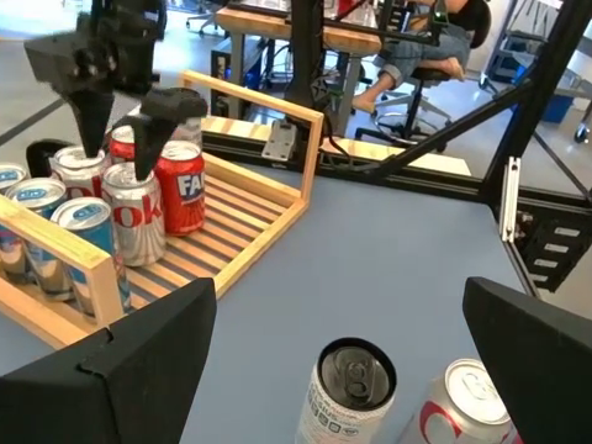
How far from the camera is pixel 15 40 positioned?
11.752 feet

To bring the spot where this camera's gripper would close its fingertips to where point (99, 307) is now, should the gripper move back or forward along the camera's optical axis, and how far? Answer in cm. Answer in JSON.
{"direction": "forward", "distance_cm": 19.6}

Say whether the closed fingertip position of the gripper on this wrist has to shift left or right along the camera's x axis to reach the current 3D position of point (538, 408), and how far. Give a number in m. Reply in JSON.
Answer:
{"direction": "right", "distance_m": 0.036}

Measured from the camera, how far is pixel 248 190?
27.59 inches

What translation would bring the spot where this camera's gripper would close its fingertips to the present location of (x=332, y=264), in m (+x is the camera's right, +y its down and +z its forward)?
(0.042, 0.043, 0.483)

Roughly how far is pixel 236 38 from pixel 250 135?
1.155 metres

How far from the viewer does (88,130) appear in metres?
0.435

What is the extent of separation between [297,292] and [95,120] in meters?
0.316

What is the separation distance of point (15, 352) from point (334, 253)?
1.349 ft

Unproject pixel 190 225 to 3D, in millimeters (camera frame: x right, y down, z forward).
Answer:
(-146, 4, 554)

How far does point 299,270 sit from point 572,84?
3837 millimetres

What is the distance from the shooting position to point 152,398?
7.2 centimetres

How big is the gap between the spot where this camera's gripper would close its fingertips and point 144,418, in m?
0.057

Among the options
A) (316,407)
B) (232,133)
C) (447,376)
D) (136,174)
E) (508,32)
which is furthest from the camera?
(508,32)

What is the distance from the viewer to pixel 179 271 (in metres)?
0.519

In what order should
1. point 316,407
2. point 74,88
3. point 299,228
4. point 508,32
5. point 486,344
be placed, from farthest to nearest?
point 508,32 > point 299,228 > point 74,88 > point 316,407 > point 486,344

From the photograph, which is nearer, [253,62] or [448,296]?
[448,296]

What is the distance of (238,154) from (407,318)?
0.439 m

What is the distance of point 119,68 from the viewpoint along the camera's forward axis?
39.1 cm

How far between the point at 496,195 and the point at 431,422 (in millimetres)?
565

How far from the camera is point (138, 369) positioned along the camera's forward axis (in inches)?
2.63

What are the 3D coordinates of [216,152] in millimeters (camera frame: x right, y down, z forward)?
(-155, -136, 782)

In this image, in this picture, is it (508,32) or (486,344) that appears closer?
(486,344)

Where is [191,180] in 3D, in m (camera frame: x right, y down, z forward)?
(-0.135, -0.053, 0.519)

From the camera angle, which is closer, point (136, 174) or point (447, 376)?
point (447, 376)

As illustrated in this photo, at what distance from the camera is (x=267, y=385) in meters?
0.421

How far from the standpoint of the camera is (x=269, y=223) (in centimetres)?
63.7
